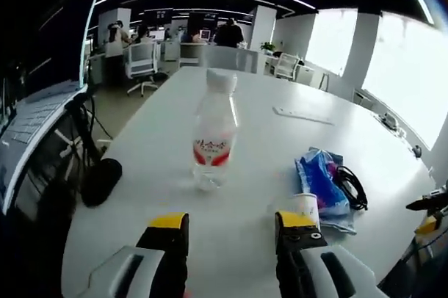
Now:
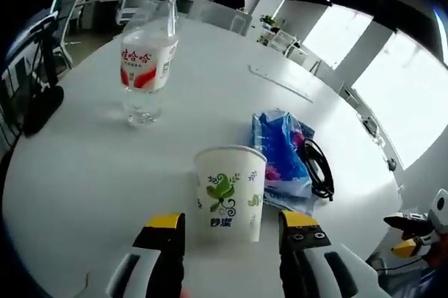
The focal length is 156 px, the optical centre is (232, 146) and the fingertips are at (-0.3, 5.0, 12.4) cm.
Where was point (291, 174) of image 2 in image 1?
[333, 200]
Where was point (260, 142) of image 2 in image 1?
[306, 181]
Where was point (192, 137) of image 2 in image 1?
[255, 191]
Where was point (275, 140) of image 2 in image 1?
[315, 175]
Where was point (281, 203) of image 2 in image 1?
[330, 223]
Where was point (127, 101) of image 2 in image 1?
[198, 172]
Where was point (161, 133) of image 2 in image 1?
[229, 194]
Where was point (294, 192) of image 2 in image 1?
[338, 212]
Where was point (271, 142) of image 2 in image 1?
[313, 178]
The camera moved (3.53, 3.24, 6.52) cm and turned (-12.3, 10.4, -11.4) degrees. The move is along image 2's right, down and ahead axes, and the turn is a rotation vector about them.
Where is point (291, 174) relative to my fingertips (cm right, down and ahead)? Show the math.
In image 1: (333, 200)
Lens distortion: too large to triangulate
Estimated depth ≈ 17.8 cm
Right of the camera ≈ 7.2 cm
Down from the camera ≈ 3.4 cm
Offset = (right, down, depth) - fingertips = (7.2, 3.4, 17.8) - (-0.3, 5.0, 12.4) = (7.5, -1.6, 5.4) cm
Would the fingertips close on that exact spot? no
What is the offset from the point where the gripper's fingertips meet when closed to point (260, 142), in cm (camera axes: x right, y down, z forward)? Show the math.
In image 1: (306, 181)
Lens distortion: too large to triangulate
Estimated depth ≈ 21.6 cm
Right of the camera = (x - centre x) · depth / focal length = (260 - 232) · 21.6 / 156 = 3.9 cm
Down from the camera = (y - centre y) · depth / focal length = (142 - 146) · 21.6 / 156 = -0.6 cm
Offset = (right, down, depth) - fingertips = (3.9, -0.6, 21.6) - (-0.3, 5.0, 12.4) = (4.2, -5.6, 9.2) cm
Would the fingertips close on that exact spot? no
